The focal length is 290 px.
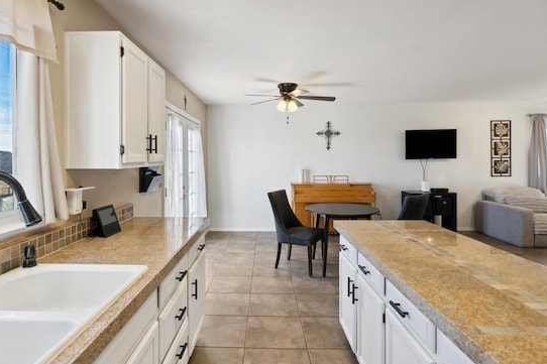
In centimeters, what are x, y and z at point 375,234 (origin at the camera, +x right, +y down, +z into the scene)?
(66, 34, 192)

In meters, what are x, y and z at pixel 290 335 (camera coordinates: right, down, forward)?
(0.12, 1.18, 2.29)

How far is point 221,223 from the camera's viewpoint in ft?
18.2

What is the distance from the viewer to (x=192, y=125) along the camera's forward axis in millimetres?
4308

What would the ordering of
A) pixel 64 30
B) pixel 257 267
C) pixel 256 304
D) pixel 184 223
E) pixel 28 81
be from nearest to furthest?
pixel 28 81 < pixel 64 30 < pixel 184 223 < pixel 256 304 < pixel 257 267

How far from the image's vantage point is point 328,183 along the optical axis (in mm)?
5351

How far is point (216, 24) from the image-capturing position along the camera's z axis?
220cm

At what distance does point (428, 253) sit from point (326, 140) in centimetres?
411

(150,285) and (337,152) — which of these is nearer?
(150,285)

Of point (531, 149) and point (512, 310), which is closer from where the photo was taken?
point (512, 310)

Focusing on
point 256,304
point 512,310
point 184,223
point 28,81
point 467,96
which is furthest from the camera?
point 467,96

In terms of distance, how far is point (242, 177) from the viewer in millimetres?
5487

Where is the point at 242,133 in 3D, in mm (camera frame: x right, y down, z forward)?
(-587, -916, 5414)

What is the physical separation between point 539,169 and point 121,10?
22.2 ft

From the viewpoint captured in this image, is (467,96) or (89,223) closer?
(89,223)

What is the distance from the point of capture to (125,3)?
6.17 ft

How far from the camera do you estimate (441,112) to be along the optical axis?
5442 millimetres

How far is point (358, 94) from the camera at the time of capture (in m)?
4.61

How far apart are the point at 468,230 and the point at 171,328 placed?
5.84m

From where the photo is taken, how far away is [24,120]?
4.15 feet

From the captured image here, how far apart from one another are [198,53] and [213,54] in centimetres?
15

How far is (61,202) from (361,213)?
299 centimetres

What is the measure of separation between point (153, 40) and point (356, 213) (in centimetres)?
279
